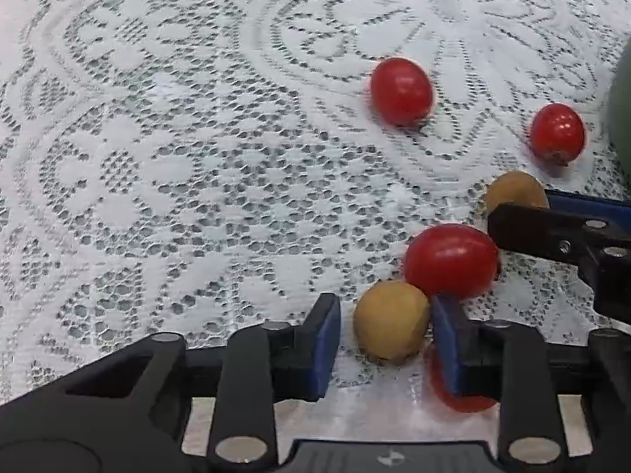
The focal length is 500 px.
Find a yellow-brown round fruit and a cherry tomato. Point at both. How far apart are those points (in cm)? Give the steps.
Yellow-brown round fruit: at (390, 319), depth ~ 15.5 cm
Cherry tomato: at (450, 261), depth ~ 17.0 cm
Difference across the image ~ 2.6 cm
Depth difference = 17.0 - 15.5 = 1.5 cm
Straight-line distance = sqrt(difference across the image**2 + depth difference**2) = sqrt(2.6**2 + 1.5**2) = 3.0 cm
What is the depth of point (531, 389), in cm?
7.7
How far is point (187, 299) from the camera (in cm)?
15.4
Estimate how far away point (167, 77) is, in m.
0.192
